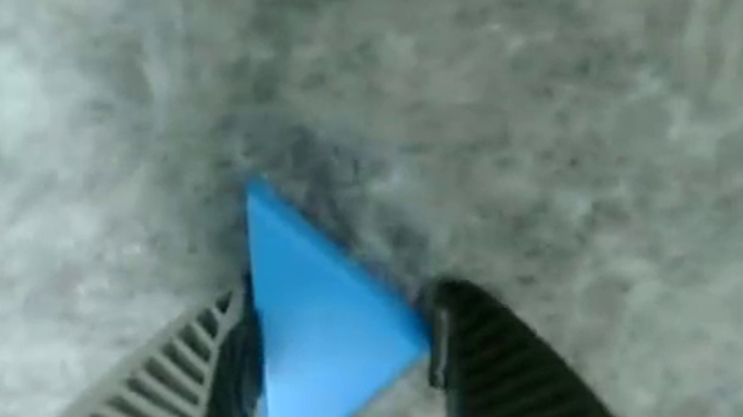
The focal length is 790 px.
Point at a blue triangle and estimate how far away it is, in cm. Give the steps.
Location: (324, 336)
Edges: (261, 331), (422, 321)
Apparent size = sqrt((422 - 261)**2 + (331 - 321)**2) = 161 px
Actual size ~ 2.5 cm
Distance = focal length * actual size / apparent size = 790 * 2.5 / 161 = 12.3 cm
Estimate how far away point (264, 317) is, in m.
0.119
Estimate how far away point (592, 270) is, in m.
0.125
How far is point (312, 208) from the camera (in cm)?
11.7
